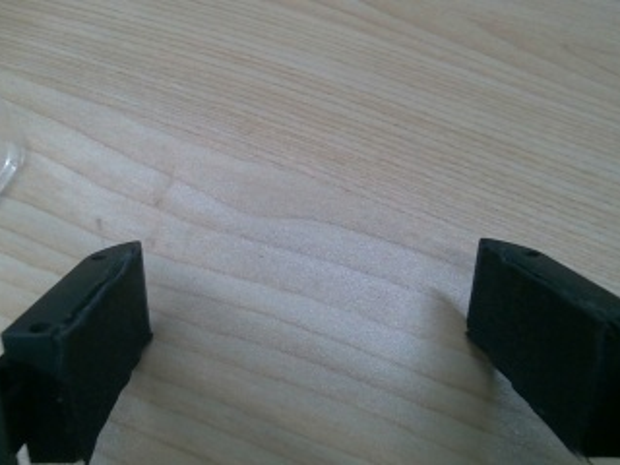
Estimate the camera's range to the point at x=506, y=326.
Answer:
It's about 0.08 metres away.
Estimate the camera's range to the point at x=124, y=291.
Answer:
It's about 0.07 metres away.
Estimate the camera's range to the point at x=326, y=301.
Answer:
It's about 0.11 metres away.
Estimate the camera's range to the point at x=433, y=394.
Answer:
It's about 0.10 metres away.
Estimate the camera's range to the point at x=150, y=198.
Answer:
It's about 0.12 metres away.
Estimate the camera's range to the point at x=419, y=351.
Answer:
It's about 0.10 metres away.
